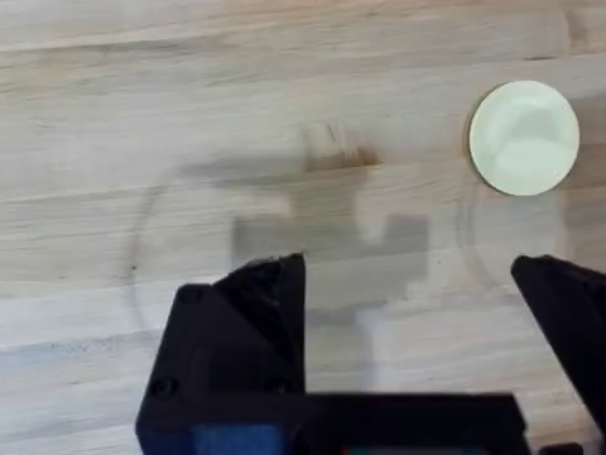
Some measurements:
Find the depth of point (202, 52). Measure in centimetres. Around 44.4 centimeters
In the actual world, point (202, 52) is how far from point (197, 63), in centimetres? Around 1.2 centimeters
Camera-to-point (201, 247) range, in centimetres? Around 45.3 centimeters
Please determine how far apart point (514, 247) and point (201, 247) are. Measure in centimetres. Around 32.1 centimeters
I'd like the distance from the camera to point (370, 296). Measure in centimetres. Around 46.9 centimeters
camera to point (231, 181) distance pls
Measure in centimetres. Around 45.2 centimeters
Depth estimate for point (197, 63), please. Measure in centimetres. Around 44.4 centimeters
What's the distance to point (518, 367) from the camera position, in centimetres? Around 48.5 centimeters
